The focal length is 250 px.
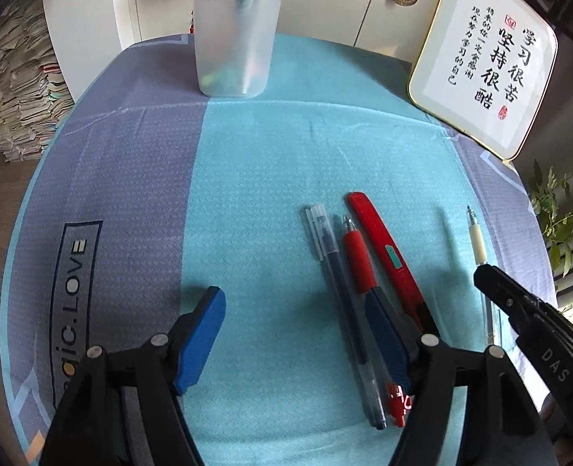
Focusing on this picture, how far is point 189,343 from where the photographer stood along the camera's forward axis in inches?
2.92

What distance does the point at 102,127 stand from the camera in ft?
0.525

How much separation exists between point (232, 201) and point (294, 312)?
2.98 inches

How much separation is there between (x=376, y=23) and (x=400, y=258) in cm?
54.7

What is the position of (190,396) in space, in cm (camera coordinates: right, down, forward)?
(-5.1, 8.5, 10.0)

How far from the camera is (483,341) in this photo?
0.424 feet

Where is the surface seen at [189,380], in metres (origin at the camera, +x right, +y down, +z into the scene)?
(-0.033, 0.050, 0.068)

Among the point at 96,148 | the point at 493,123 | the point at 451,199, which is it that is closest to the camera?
the point at 96,148

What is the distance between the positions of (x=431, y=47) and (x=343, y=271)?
263mm

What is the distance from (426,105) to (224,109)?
0.221m

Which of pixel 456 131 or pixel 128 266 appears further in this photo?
pixel 456 131

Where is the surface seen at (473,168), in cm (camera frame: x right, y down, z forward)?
(20.3, -6.9, 20.3)

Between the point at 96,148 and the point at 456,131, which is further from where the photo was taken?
the point at 456,131

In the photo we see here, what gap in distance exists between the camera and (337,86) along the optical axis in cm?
21.8

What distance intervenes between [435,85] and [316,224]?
228 mm

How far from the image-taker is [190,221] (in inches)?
5.52

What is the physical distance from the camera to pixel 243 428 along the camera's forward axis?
0.317ft

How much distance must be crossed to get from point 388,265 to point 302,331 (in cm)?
6.6

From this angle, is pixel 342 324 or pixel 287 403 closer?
pixel 287 403

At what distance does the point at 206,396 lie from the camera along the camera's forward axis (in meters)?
0.102

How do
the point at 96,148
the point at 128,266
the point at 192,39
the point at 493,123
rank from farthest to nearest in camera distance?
the point at 192,39
the point at 493,123
the point at 96,148
the point at 128,266

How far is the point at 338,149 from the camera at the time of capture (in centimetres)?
18.0

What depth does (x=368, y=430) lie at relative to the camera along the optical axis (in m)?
0.101
